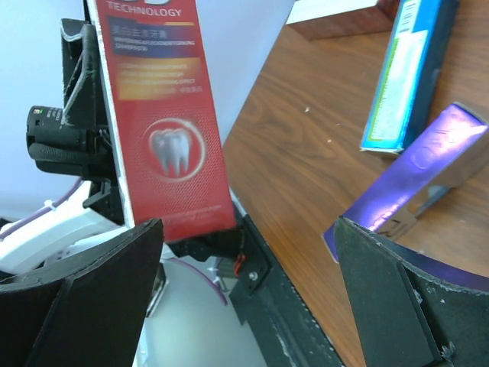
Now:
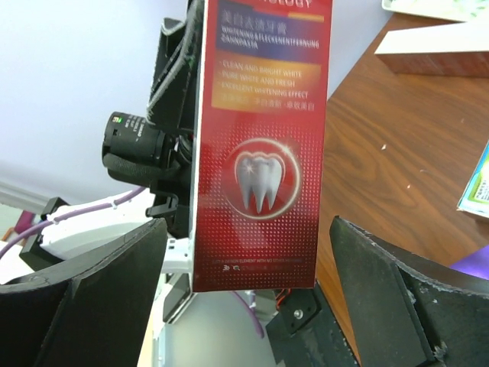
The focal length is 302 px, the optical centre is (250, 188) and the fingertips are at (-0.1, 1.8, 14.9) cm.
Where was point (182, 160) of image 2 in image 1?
[107, 145]
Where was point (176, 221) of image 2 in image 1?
[112, 205]
